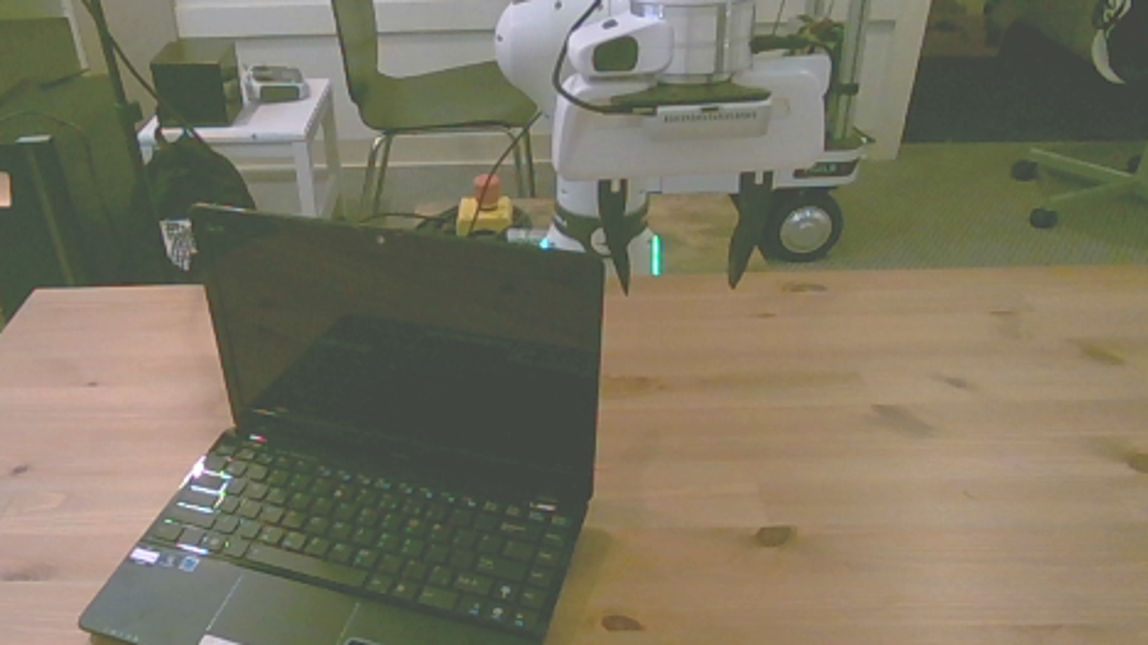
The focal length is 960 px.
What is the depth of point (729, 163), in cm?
70.2
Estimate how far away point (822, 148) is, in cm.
69.7
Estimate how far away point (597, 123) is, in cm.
69.2
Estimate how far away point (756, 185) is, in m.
0.718
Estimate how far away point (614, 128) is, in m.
0.692
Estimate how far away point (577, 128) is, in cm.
68.9
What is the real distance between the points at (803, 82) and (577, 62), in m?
0.162
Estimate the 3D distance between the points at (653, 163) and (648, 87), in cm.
5.9
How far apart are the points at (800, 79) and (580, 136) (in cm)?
15.8
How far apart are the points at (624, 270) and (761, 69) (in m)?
0.177
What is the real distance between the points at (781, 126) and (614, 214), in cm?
13.4
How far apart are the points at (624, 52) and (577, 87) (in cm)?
4.0
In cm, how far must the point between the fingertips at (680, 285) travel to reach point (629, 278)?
4.7
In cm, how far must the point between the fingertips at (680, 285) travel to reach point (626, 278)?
4.8
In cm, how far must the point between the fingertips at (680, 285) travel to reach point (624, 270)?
5.2
